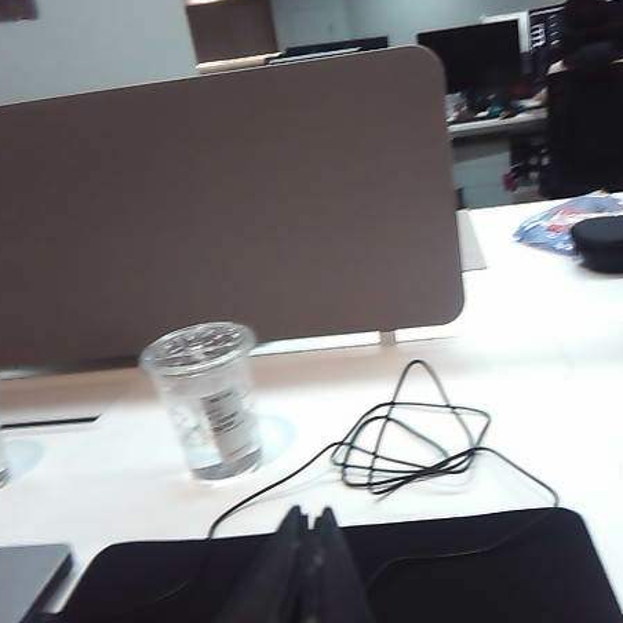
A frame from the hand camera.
Forward gap along the gripper's pointing direction between gripper tips and the cup located at [197, 364]?
Answer: 334mm
Identify whether the cup located at [197, 364] is left or right of the gripper in the image.
Answer: left
